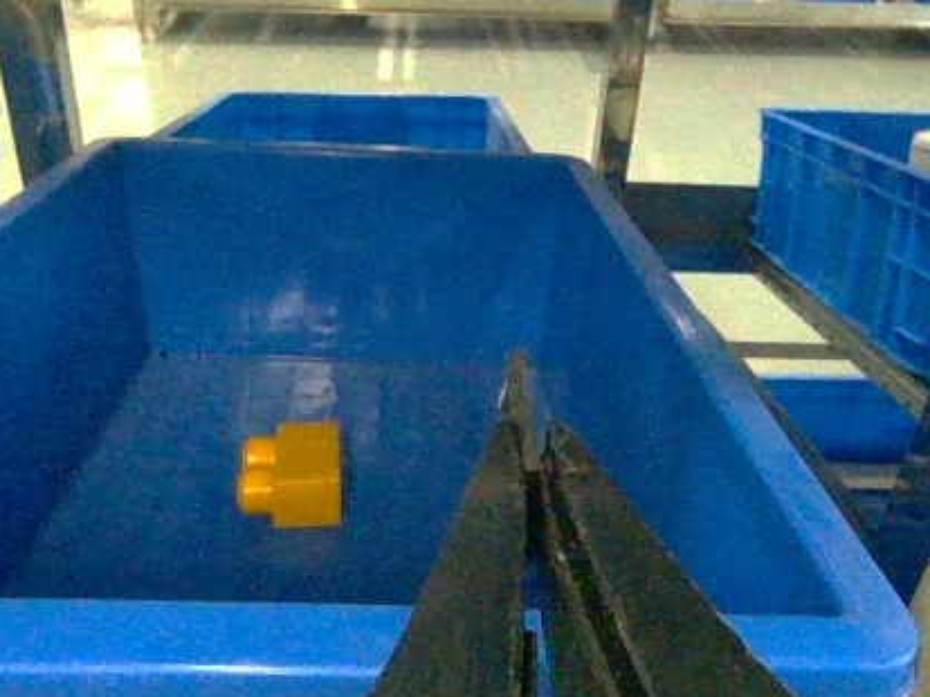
1. In the real world, how wide is the yellow brick in mm?
60
2. What's the distance from my viewpoint to the yellow brick in mm?
513
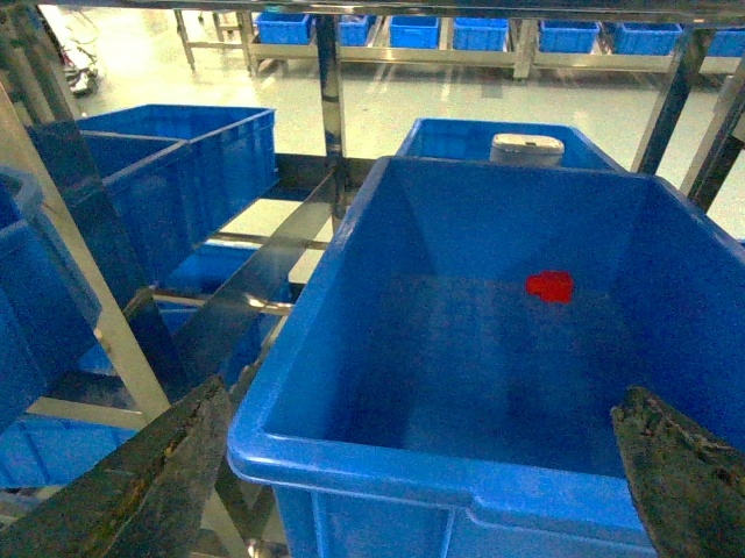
3. In the real world, how wide is the red block in mm?
43
4. What's the distance from my viewpoint to the red block in mm?
633
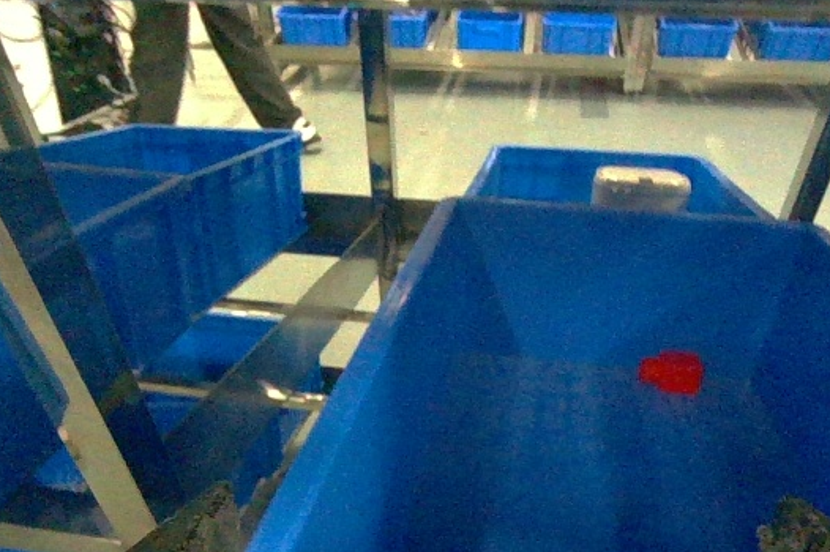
5. What's the distance from my viewpoint to the red block in mm?
636
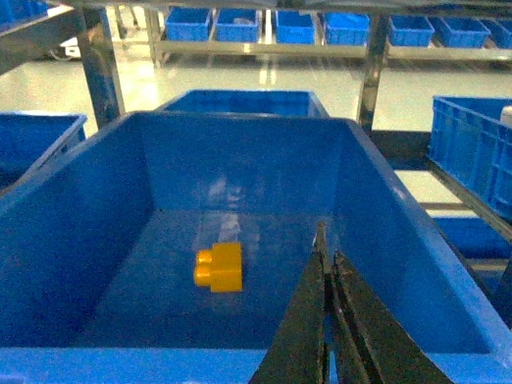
6. What's the distance from my viewpoint to the orange-yellow block in mm?
486
